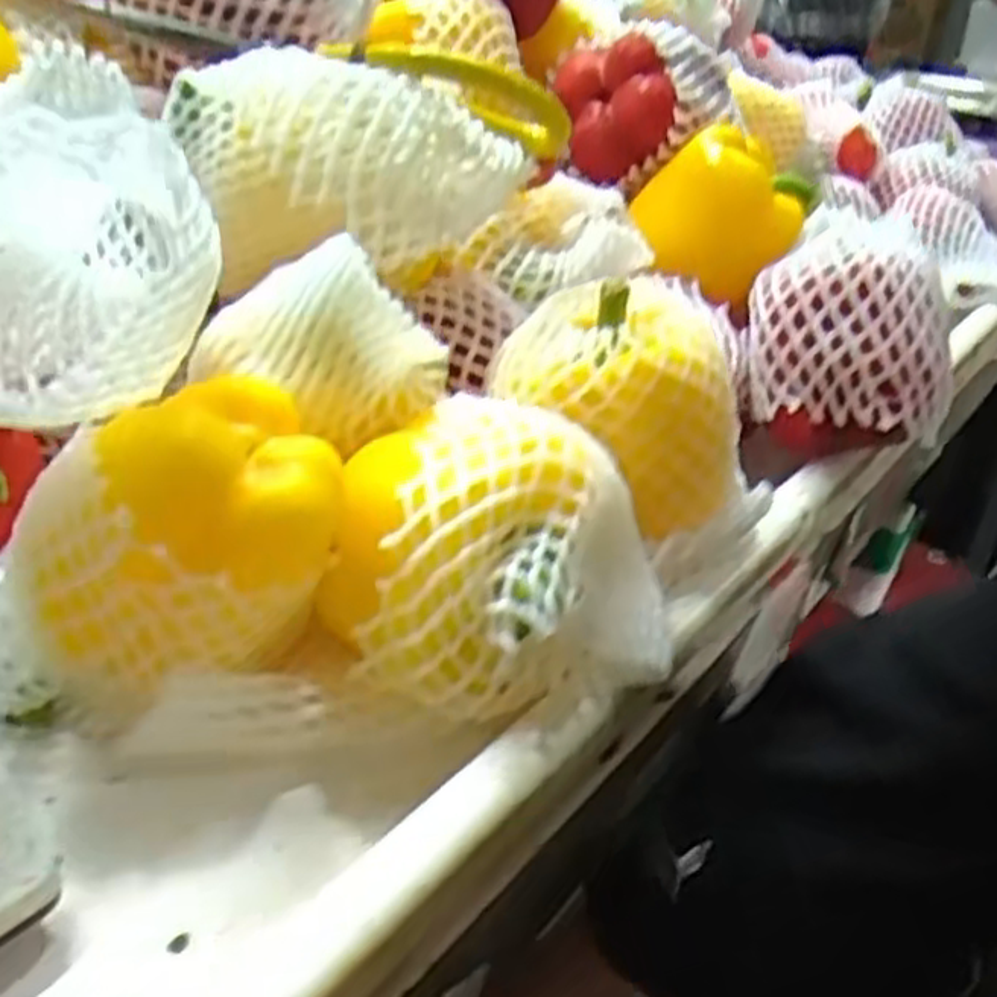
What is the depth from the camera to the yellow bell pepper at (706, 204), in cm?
53.2
